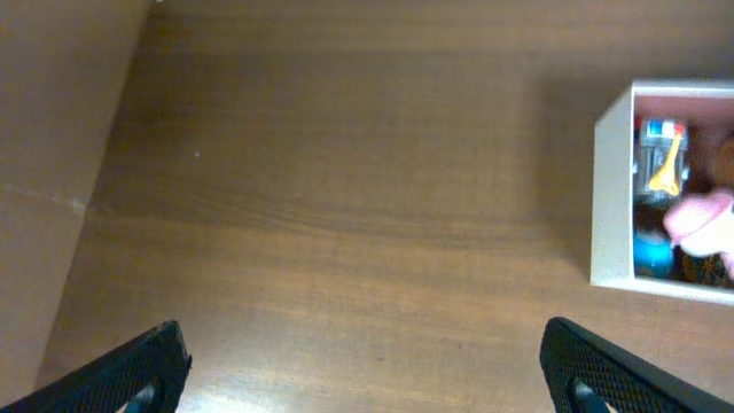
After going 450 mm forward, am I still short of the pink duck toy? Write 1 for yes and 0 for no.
0
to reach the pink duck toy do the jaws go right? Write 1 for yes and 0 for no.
1
